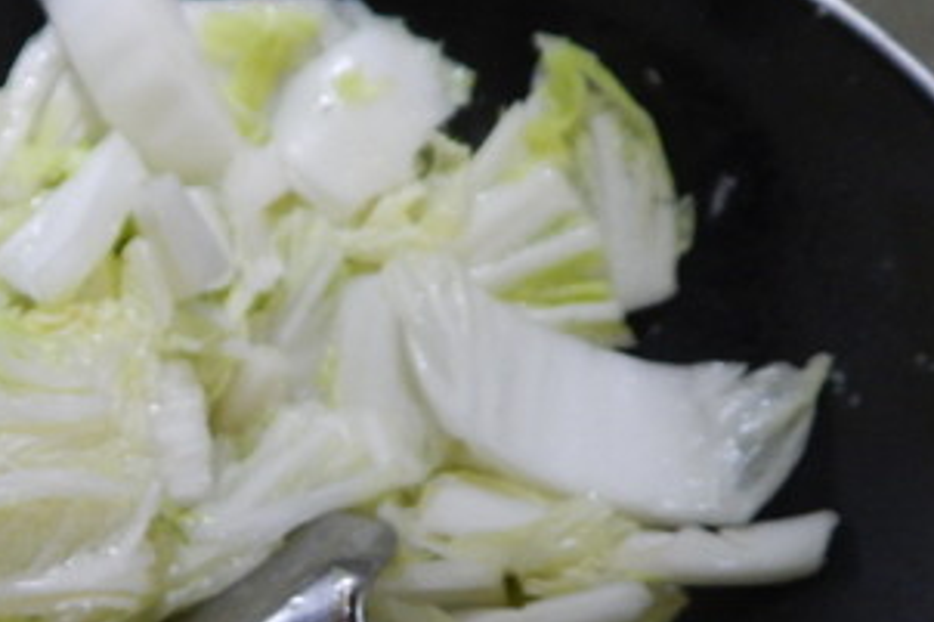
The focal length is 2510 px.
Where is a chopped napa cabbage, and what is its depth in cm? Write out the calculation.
Location: (604, 406)
Endpoints: (409, 338), (790, 468)
Span in pixels = √((790 − 409)² + (468 − 338)²) = 403 px
Physical span ≈ 7.5 cm
Distance = focal length × physical span / span in pixels = 2510 × 7.5 / 403 = 46.7 cm
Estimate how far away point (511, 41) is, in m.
0.494
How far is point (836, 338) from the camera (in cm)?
46.0
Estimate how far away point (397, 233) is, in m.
0.488
